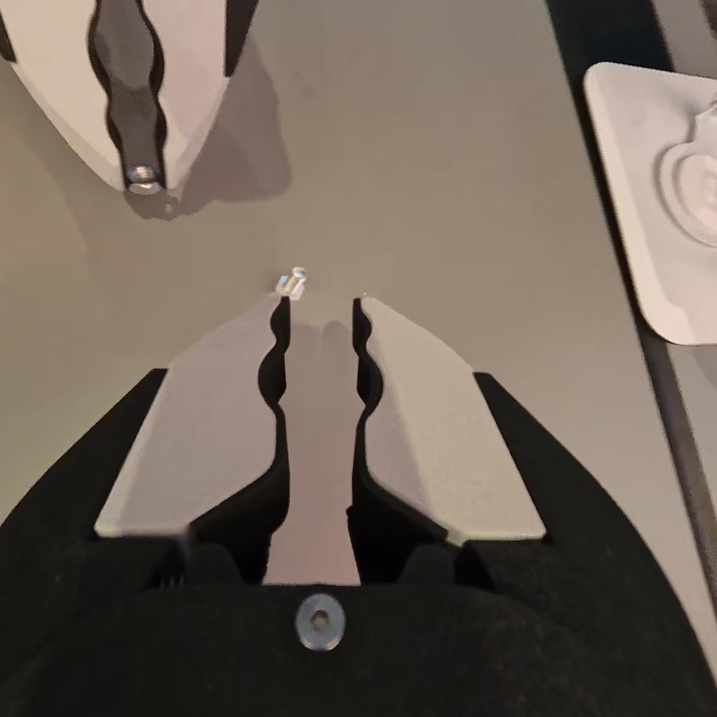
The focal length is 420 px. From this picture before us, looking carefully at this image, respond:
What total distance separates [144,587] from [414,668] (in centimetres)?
3.5

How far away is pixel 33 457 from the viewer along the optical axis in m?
0.175

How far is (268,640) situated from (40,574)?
0.033 meters

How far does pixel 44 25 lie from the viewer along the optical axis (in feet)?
0.366

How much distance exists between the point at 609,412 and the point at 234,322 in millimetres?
257

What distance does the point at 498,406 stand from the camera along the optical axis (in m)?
0.088

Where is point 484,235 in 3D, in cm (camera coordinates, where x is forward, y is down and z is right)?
(27.2, -8.1, 8.0)

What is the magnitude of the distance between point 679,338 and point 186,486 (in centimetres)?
34.0

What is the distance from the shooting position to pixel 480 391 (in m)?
0.092

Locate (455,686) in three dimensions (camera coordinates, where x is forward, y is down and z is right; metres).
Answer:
(0.047, 0.034, 0.010)

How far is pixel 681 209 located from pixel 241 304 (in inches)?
12.76

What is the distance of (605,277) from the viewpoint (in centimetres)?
29.6

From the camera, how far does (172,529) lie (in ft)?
0.202

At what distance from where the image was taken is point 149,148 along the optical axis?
0.212 m

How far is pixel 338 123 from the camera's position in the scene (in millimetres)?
252

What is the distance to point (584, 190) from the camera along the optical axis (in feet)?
1.002

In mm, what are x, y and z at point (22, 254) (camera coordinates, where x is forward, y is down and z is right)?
(185, -51, -163)
